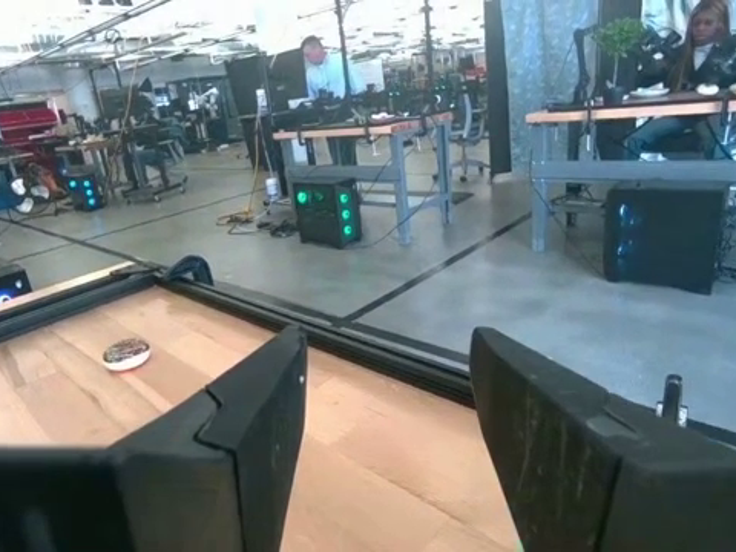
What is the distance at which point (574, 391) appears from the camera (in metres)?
0.07

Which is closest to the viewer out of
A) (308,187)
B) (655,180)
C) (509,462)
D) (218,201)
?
(509,462)

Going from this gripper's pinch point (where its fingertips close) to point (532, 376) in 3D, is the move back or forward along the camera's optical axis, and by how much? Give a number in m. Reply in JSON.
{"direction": "back", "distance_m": 0.029}

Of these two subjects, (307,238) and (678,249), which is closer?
(678,249)

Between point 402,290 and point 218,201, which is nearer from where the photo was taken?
point 402,290

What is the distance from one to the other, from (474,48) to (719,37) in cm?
219.0

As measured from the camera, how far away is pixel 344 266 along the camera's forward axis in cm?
341.9

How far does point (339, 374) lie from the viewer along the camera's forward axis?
1.539 feet

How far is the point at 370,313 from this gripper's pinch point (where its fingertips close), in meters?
2.59

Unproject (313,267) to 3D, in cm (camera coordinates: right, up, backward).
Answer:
(-38.2, 5.9, -343.9)

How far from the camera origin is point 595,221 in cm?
370.1

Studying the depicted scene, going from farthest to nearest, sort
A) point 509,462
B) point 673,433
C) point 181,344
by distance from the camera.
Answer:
point 181,344 > point 509,462 > point 673,433

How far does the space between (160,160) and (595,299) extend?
4317 millimetres

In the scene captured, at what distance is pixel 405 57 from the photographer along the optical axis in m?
4.20

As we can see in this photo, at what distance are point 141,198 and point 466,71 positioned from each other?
361.3 cm

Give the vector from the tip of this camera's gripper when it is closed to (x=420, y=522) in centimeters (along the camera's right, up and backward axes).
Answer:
(2.8, -13.0, -19.2)

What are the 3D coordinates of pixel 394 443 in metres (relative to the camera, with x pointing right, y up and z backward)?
(0.019, -0.125, -0.371)

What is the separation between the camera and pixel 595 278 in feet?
9.24

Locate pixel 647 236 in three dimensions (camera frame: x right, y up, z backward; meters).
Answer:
(1.425, 0.200, -2.611)

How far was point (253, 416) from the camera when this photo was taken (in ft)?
0.22

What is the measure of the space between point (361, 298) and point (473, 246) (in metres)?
1.06

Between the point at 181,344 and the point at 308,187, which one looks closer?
the point at 181,344

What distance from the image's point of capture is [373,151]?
167.32 inches

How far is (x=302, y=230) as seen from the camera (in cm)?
397.5

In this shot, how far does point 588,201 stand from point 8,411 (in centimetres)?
362.9

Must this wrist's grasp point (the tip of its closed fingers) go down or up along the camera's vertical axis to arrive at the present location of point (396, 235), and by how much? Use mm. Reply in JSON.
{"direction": "up", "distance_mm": 337}

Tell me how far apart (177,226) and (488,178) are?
3195mm
